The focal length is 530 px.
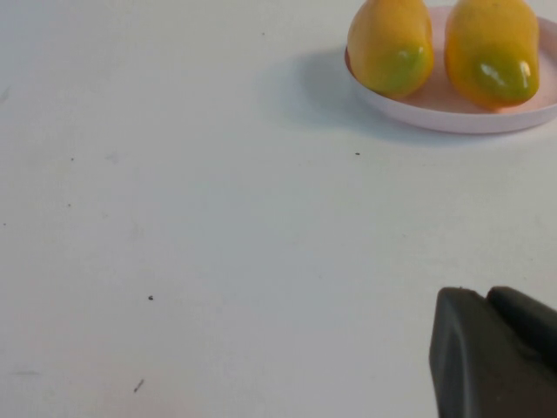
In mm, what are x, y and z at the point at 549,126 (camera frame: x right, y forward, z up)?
(190, 370, 65)

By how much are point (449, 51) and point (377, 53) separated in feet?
0.183

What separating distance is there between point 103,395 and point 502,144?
29.0 cm

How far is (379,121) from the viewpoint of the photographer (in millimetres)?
391

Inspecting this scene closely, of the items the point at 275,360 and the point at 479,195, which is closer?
the point at 275,360

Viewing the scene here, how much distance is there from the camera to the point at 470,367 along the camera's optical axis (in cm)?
7.6

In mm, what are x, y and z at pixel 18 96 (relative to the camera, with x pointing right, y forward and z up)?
(-223, 462, 108)

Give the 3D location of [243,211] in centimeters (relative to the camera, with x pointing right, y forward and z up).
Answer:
(-2.0, 32.9, 0.6)

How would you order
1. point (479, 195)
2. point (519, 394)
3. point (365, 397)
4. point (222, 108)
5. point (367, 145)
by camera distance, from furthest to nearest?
point (222, 108), point (367, 145), point (479, 195), point (365, 397), point (519, 394)

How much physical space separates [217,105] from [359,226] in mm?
178

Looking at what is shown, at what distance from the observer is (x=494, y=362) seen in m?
0.076

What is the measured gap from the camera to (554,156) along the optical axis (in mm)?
346

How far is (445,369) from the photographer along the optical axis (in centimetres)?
10.4

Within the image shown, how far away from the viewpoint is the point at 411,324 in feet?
0.847

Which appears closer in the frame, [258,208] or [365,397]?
[365,397]

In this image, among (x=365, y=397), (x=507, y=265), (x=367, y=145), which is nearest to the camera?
(x=365, y=397)

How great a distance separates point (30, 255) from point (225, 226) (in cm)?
11.6

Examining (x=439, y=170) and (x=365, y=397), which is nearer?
(x=365, y=397)

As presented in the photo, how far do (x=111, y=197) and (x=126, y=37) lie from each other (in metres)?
0.257

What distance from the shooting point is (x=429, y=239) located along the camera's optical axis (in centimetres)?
29.9

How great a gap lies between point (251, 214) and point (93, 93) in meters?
0.219

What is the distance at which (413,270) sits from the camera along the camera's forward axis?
28.3 centimetres

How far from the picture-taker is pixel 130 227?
1.068ft
